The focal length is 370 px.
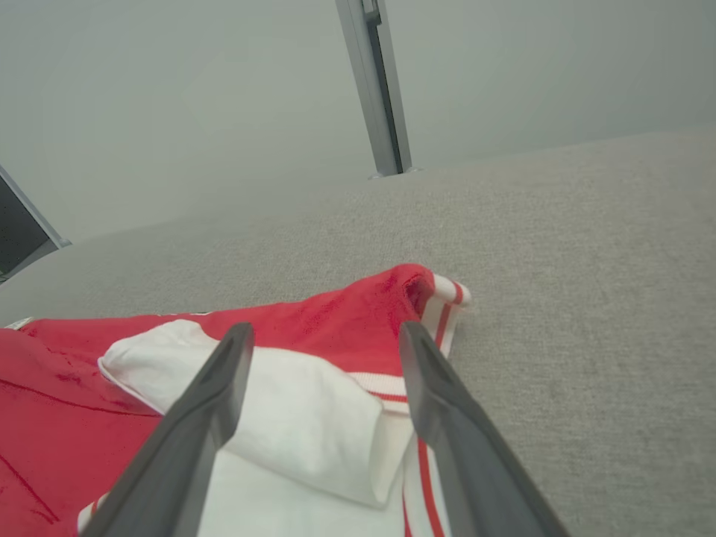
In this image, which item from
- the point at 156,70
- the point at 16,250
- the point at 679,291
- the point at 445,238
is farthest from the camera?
the point at 16,250

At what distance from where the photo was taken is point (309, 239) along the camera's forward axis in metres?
0.304

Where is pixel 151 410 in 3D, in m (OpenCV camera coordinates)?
(-0.113, 0.077, 0.184)

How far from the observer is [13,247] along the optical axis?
1611 mm

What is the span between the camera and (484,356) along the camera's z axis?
6.87 inches

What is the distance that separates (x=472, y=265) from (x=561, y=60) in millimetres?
506

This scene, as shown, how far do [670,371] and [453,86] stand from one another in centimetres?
57.6

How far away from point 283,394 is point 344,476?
38mm

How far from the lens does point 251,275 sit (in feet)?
0.915

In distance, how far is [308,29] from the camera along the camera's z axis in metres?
0.613

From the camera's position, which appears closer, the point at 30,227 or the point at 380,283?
the point at 380,283

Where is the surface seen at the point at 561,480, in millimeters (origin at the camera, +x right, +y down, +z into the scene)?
(71, 74, 128)

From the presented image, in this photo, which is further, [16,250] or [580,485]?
[16,250]

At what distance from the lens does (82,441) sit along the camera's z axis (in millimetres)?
183

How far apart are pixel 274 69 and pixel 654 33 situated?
1.834ft

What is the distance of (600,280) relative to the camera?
7.80 inches

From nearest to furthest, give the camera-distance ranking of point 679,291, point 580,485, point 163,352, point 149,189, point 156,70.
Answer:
point 580,485 < point 163,352 < point 679,291 < point 156,70 < point 149,189

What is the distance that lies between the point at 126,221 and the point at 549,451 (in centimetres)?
107.7

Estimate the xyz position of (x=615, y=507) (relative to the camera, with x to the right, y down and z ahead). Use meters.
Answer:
(0.084, 0.078, 0.119)

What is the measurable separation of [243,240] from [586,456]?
0.299 meters

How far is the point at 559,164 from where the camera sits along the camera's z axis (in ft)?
1.041

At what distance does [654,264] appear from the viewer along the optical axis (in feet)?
0.650

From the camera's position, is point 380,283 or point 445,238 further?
point 445,238
